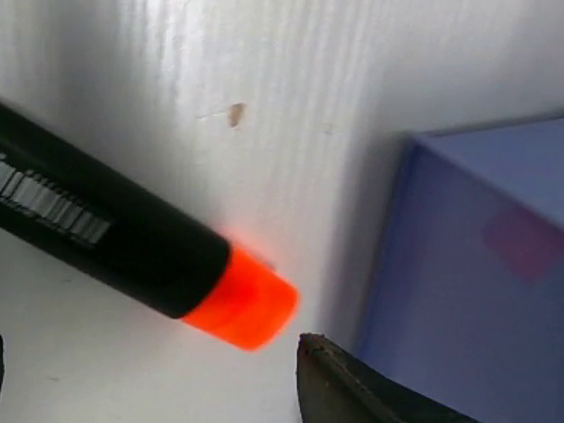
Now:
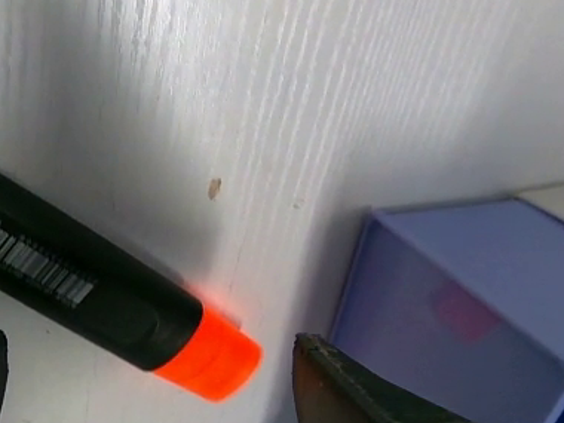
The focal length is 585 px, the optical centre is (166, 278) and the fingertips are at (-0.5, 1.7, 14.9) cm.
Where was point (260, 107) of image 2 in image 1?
[281, 18]
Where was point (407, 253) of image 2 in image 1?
[458, 178]
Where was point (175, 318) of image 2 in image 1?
[201, 261]
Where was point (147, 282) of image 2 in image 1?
[168, 220]
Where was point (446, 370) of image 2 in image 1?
[507, 301]
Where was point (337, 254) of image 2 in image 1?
[377, 186]
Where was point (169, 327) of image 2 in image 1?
[195, 270]
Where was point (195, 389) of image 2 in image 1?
[227, 337]
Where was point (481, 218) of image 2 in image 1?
[539, 136]
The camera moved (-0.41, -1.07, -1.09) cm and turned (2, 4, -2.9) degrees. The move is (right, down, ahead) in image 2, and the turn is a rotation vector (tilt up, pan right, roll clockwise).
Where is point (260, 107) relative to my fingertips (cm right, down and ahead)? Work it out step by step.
Match in image 1: (281, 18)
Lens distortion: small
Corrected for the turn = (281, 18) rotated by (-2, -4, 2.9) degrees = (250, 50)
Shift in y = 50 - 107 = -57 px
Pixels from centre = 50 - 278 = -228 px
Depth = (focal length * move down - pixels from centre * move ahead) / shift = (585 * (-1.07) - (-228) * (-1.09)) / (-57) = (-625.95 - 248.52) / (-57) = -874.47 / (-57) = 15.3 cm
Right of the camera = (x - centre x) * depth / focal length = (260 - 166) * 15.3 / 585 = 2.5 cm
Down from the camera = (y - centre y) * depth / focal length = (107 - 278) * 15.3 / 585 = -4.5 cm
Offset = (right, down, depth) - fingertips = (2.5, -4.5, 15.3) - (-0.5, 1.7, 14.9) = (3.0, -6.2, 0.4) cm
Between the fingers? no
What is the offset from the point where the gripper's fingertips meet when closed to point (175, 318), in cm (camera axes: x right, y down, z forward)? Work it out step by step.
Match in image 1: (201, 261)
Lens distortion: small
Corrected for the turn = (201, 261) rotated by (-2, -4, 2.9) degrees = (160, 282)
Shift in y = 282 - 318 = -36 px
Pixels from centre = 282 - 278 = 4 px
Depth = (focal length * move down - pixels from centre * move ahead) / shift = (585 * (-1.07) - 4 * (-1.09)) / (-36) = (-625.95 - (-4.36)) / (-36) = -621.59 / (-36) = 17.3 cm
Right of the camera = (x - centre x) * depth / focal length = (175 - 166) * 17.3 / 585 = 0.3 cm
Down from the camera = (y - centre y) * depth / focal length = (318 - 278) * 17.3 / 585 = 1.2 cm
Offset = (right, down, depth) - fingertips = (0.3, 1.2, 17.3) - (-0.5, 1.7, 14.9) = (0.8, -0.5, 2.4) cm
Between the fingers? no
